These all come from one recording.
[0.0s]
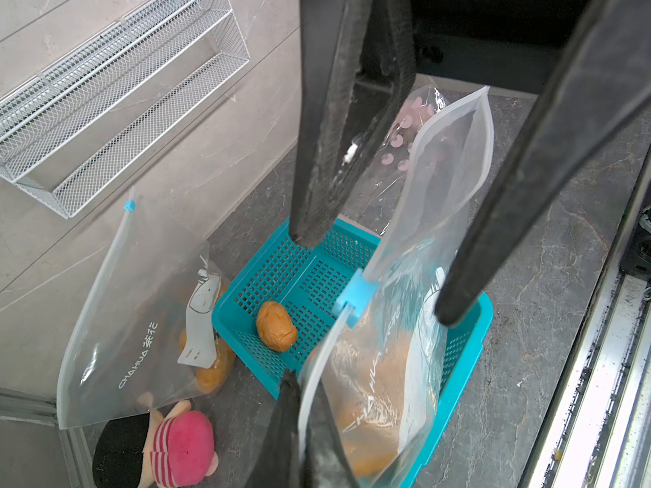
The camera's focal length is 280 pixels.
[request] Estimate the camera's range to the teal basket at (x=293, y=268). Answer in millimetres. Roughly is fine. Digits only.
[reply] 564
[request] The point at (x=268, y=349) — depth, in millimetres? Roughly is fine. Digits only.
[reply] 494
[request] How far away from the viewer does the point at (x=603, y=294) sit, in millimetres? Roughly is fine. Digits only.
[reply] 442
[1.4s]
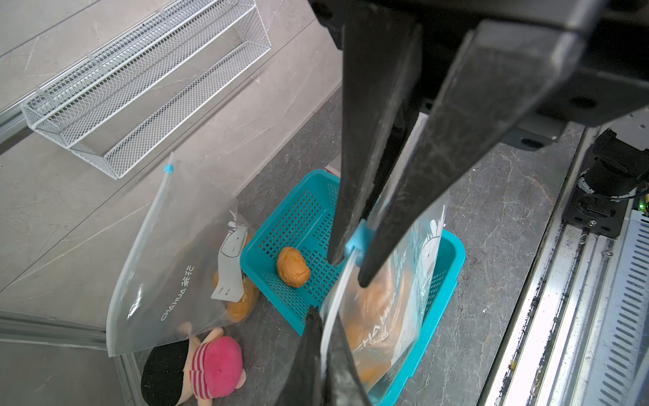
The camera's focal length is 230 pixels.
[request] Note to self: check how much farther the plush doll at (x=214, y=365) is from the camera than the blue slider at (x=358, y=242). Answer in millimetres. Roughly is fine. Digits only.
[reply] 324
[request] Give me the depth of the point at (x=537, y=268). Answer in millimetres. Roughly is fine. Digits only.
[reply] 398
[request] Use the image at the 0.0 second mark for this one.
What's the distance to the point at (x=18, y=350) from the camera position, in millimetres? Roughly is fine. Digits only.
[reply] 517
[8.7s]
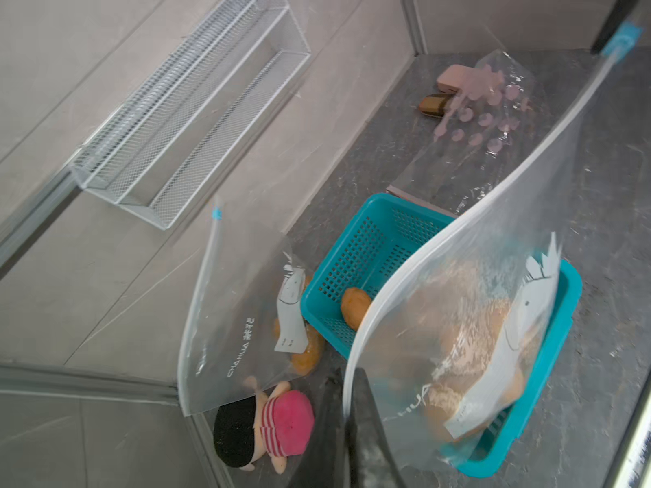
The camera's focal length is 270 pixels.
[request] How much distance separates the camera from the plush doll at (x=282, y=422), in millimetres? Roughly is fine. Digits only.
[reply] 469
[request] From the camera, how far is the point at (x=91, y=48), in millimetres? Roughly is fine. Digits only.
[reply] 444
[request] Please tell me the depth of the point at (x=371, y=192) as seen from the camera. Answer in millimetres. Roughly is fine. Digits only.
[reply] 678
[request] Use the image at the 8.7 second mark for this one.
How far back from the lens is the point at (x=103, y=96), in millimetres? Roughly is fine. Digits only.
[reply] 472
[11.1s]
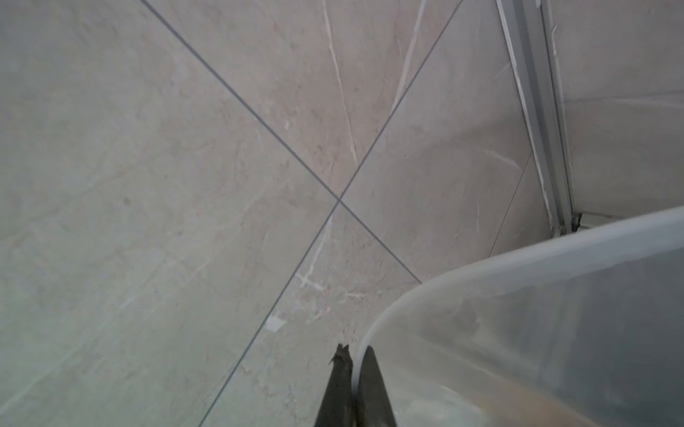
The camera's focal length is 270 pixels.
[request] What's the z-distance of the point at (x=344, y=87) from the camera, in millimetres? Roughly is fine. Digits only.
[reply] 181
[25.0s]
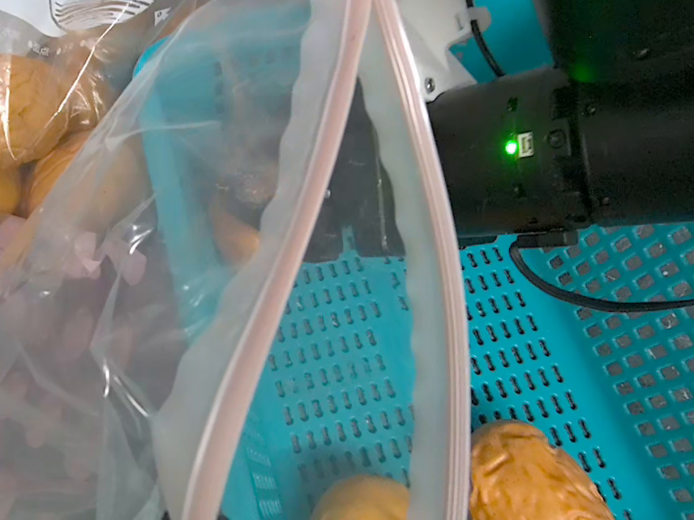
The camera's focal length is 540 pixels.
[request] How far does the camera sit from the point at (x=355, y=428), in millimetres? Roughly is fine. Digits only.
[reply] 321
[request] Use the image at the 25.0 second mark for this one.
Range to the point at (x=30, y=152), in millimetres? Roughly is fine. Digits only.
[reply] 258
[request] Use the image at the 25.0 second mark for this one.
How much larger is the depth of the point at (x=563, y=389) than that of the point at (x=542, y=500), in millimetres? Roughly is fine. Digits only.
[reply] 86
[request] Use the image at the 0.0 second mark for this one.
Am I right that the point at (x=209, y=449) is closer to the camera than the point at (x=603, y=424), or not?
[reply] No
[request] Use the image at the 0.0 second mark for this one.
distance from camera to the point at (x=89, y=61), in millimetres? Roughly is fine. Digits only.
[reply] 410
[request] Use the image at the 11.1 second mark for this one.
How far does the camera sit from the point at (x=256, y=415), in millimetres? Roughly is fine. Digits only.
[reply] 182
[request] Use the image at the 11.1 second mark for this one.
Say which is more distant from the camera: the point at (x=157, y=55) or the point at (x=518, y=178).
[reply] point at (x=518, y=178)
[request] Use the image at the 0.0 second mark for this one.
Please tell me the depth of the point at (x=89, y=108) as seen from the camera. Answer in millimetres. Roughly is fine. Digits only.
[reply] 405
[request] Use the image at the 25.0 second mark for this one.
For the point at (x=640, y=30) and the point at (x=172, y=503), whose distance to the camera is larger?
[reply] point at (x=640, y=30)
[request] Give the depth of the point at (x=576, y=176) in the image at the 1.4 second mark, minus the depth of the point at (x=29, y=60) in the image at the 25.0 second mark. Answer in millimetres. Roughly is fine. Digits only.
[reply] 218
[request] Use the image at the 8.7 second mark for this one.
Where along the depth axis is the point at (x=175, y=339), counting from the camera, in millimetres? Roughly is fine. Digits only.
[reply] 719
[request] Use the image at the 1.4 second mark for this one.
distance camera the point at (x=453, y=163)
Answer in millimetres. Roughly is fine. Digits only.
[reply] 57
